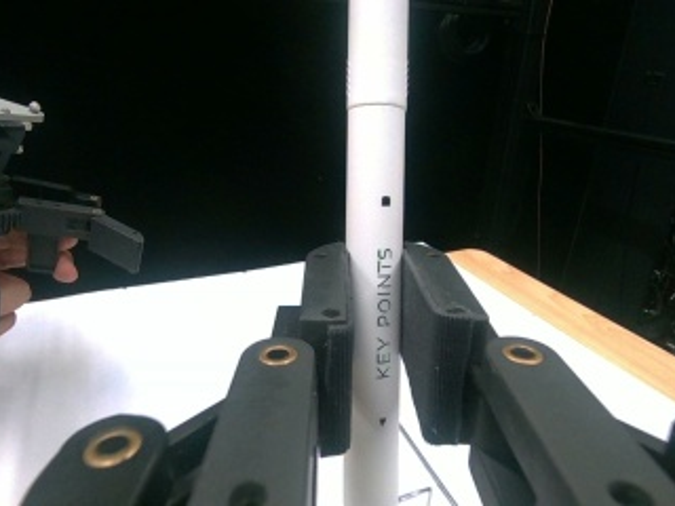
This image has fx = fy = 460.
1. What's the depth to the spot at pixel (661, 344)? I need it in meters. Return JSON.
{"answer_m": 1.68}
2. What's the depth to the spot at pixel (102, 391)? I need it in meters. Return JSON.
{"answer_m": 0.34}
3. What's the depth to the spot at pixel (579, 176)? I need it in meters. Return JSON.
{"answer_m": 1.43}
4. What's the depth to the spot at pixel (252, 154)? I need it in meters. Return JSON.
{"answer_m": 0.93}
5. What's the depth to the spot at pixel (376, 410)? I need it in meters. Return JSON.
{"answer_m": 0.09}
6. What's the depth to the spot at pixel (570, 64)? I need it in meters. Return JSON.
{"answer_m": 1.32}
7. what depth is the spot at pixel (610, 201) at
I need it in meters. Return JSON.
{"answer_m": 1.41}
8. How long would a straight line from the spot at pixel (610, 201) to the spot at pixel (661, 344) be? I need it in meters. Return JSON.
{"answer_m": 0.66}
